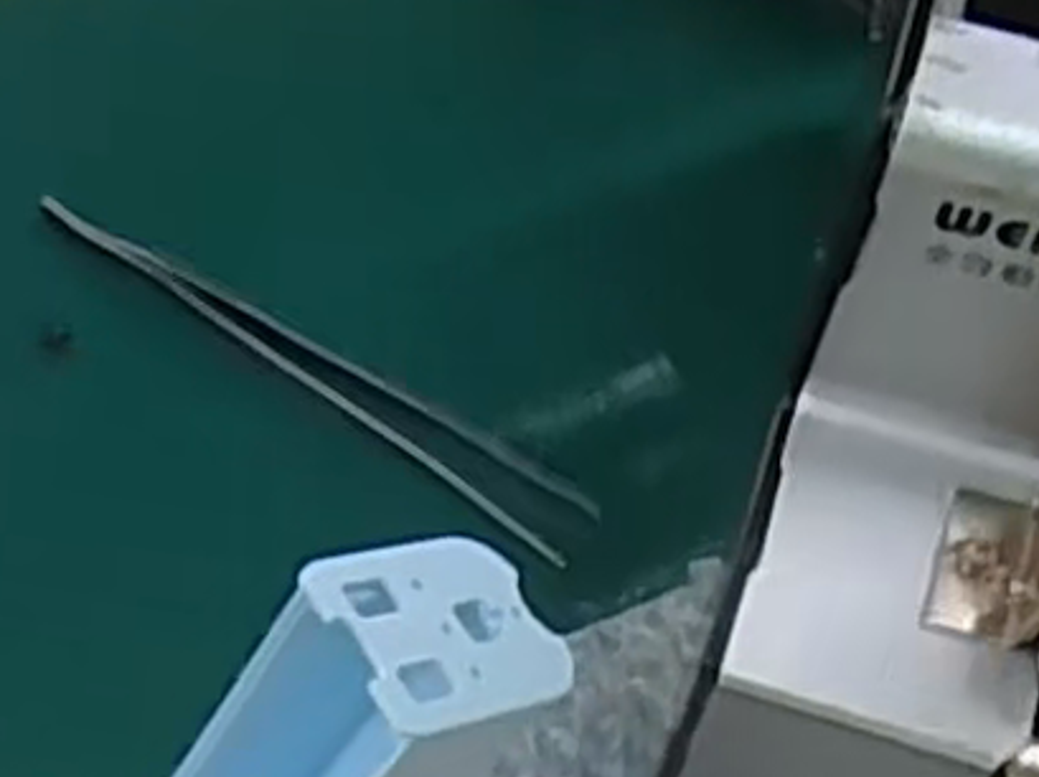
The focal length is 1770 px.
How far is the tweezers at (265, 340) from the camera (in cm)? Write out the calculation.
Edge pixels: (40, 199), (568, 564)
True size across the line of sight ≈ 13.7 cm
Size in pixels = √((568 − 40)² + (564 − 199)²) = 642 px
Depth = focal length × true size / size in pixels = 1770 × 13.7 / 642 = 37.8 cm
